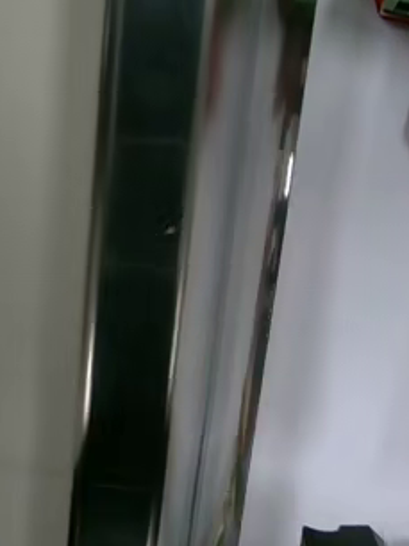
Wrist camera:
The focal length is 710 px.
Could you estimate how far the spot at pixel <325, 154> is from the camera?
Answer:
105 mm.
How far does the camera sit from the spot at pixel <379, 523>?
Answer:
128 mm.
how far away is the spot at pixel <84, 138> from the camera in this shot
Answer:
107 mm.
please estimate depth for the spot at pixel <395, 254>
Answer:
110 mm.
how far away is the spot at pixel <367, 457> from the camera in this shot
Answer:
123 mm.
